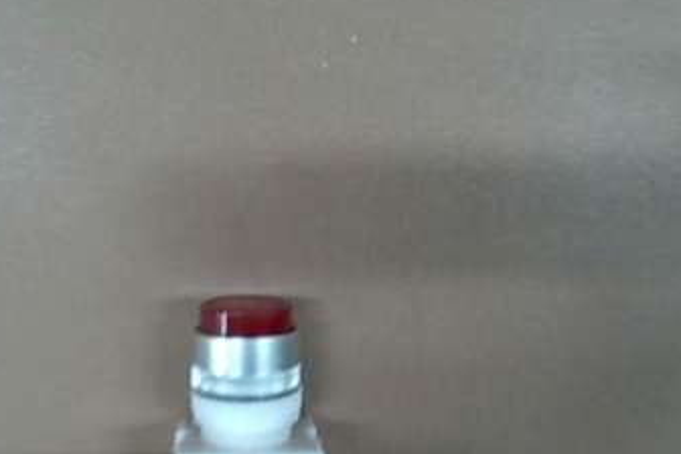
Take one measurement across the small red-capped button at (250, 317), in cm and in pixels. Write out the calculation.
Real size ≈ 2.3 cm
Edge pixels: (201, 317), (292, 317)
Apparent size = 292 − 201 = 91 px
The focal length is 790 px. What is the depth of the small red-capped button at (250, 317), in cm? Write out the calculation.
Distance = focal length × real size / apparent size = 790 × 2.3 / 91 = 20.0 cm
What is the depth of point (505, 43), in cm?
20.3
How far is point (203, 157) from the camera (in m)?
0.204
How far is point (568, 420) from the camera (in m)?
0.224
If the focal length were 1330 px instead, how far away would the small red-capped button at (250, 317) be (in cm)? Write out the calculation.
Distance = focal length × real size / apparent size = 1330 × 2.3 / 91 = 33.6 cm
